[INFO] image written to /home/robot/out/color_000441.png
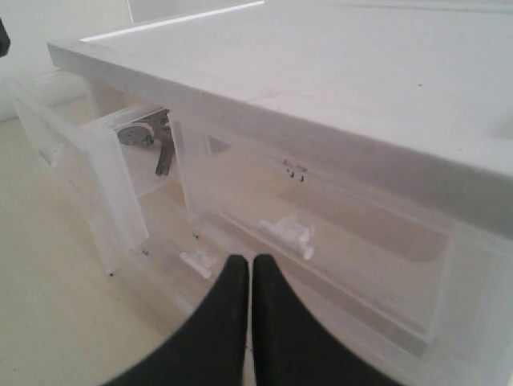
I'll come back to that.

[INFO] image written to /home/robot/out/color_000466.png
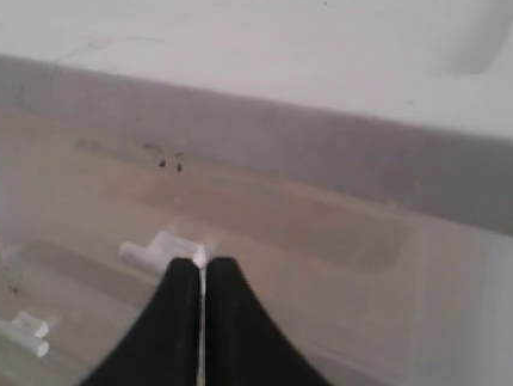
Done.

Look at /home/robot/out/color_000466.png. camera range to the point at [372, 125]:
10.5 centimetres
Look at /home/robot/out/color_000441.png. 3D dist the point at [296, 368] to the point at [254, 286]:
3.5 centimetres
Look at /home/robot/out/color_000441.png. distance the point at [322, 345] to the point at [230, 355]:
1.7 centimetres
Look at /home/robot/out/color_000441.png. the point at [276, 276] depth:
10.0 centimetres
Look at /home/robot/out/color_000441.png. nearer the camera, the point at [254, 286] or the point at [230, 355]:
the point at [230, 355]
